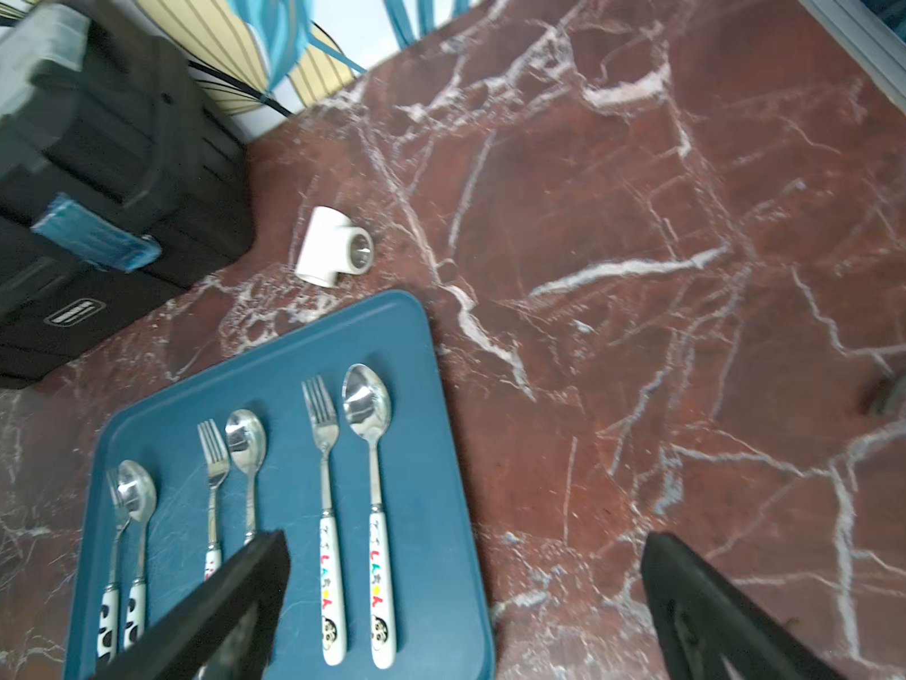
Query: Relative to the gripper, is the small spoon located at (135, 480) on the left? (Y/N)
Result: Y
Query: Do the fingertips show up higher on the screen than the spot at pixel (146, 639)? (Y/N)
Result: Y
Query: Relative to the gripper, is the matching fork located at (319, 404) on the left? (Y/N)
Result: Y
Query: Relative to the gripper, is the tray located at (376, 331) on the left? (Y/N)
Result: Y
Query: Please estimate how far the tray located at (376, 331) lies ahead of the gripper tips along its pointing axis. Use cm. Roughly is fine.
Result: 23 centimetres
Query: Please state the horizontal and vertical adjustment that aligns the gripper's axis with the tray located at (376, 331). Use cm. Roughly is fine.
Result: 7 centimetres left, 5 centimetres down
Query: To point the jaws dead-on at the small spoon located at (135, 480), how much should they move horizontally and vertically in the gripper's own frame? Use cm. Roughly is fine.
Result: 29 centimetres left, 17 centimetres down
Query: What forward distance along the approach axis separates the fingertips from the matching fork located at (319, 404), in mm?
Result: 193 millimetres
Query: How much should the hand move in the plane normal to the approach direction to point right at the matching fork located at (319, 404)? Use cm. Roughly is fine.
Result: 12 centimetres left, 10 centimetres down
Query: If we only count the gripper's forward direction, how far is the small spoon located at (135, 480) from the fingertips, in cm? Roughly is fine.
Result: 19 centimetres
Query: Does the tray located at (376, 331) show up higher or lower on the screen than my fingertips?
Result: higher
